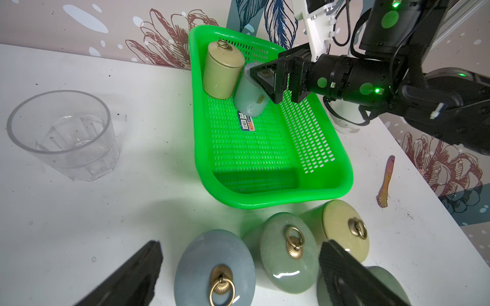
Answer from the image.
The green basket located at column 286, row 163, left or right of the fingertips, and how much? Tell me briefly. That's 10 centimeters right.
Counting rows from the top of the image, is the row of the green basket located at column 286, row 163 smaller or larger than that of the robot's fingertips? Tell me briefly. The row number is smaller for the green basket located at column 286, row 163.
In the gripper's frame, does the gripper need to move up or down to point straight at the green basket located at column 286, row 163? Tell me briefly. Go down.
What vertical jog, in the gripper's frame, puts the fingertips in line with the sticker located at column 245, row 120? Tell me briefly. Move the gripper 4 centimeters down.
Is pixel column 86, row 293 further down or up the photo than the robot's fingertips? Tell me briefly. In the photo, pixel column 86, row 293 appears further down.
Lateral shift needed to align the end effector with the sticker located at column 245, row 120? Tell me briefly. From here, 1 centimeter right.
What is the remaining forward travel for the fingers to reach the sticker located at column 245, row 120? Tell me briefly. I'd say 32 centimeters.
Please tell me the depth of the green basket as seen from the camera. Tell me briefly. 38 centimeters.
